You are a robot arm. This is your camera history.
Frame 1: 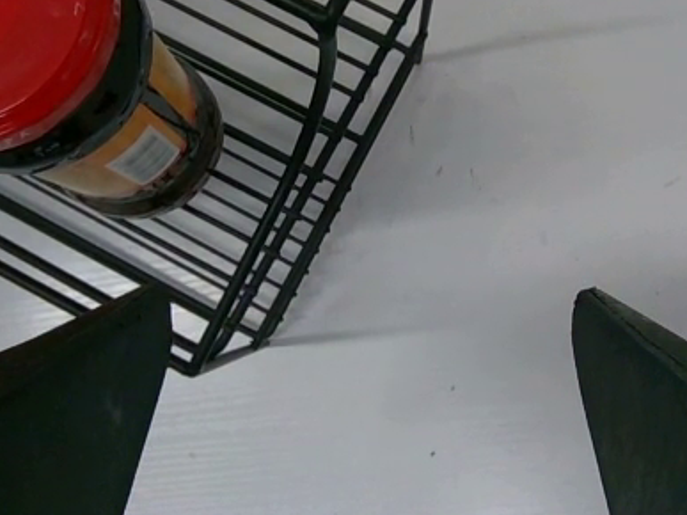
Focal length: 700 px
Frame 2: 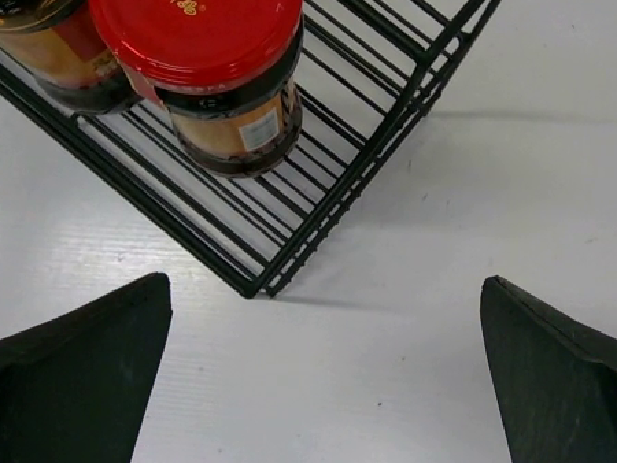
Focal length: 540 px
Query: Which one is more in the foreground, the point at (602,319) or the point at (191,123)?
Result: The point at (191,123).
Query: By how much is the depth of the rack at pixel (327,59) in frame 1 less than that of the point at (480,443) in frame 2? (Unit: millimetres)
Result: 216 millimeters.
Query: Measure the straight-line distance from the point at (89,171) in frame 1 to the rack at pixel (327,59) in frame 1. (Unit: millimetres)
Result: 76 millimeters.
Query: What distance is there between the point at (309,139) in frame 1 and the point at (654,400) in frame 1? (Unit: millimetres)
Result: 160 millimeters.
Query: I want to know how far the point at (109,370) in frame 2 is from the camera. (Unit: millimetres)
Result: 116 millimeters.
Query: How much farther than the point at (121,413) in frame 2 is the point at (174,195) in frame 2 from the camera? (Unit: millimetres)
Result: 317 millimeters.
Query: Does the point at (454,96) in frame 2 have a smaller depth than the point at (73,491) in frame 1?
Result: Nope.
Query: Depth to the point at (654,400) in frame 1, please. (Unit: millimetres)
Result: 98 millimeters.
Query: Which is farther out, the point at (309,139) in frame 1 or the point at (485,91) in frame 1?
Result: The point at (485,91) in frame 1.
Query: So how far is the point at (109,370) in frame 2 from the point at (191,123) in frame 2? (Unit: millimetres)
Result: 119 millimeters.
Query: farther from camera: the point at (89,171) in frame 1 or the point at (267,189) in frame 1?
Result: The point at (267,189) in frame 1.
